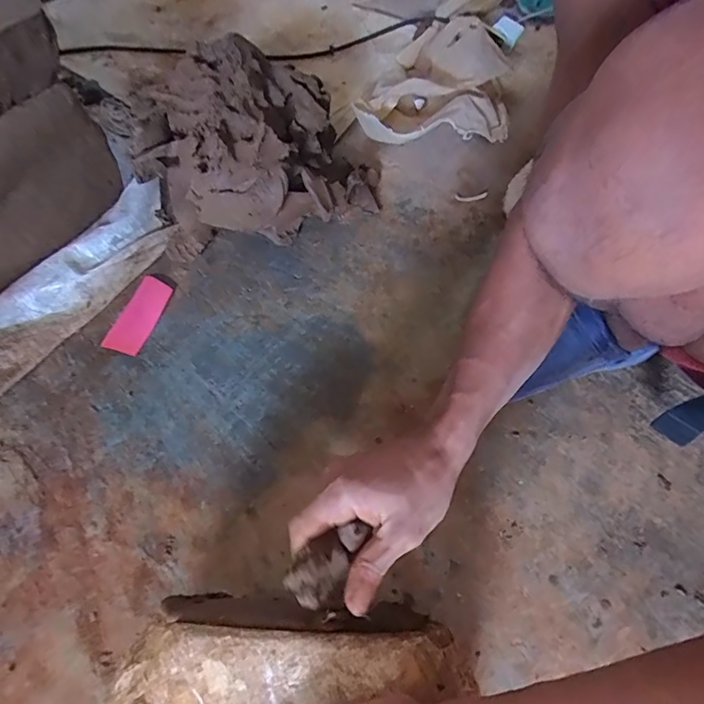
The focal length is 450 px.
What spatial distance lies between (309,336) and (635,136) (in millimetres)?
442

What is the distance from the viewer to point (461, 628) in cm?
42.7

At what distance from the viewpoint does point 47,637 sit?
16.62 inches

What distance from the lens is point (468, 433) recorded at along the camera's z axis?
0.352 metres

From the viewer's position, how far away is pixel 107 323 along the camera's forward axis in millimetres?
564

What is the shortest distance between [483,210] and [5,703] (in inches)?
29.60

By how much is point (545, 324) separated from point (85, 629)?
502mm

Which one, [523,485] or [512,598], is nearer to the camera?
[512,598]

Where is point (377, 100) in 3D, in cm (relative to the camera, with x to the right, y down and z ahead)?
(3.8, -37.8, 68.0)

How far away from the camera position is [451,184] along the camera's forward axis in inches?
26.37

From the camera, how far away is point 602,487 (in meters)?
0.485

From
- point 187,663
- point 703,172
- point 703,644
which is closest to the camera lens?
point 703,172

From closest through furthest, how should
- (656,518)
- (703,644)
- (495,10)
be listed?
(703,644) → (656,518) → (495,10)

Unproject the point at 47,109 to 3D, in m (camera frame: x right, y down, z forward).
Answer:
(-0.343, -0.273, 0.511)

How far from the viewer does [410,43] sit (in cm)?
77.8

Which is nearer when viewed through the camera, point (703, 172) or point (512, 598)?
point (703, 172)

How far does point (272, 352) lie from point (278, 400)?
2.50 inches

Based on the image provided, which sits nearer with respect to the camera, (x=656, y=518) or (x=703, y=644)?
(x=703, y=644)

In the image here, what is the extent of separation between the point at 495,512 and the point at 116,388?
1.469 ft

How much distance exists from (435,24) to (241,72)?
44.7 centimetres

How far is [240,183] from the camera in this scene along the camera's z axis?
0.519 m

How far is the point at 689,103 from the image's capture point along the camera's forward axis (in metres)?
0.139

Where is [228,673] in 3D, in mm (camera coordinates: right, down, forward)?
(-82, 213, 299)
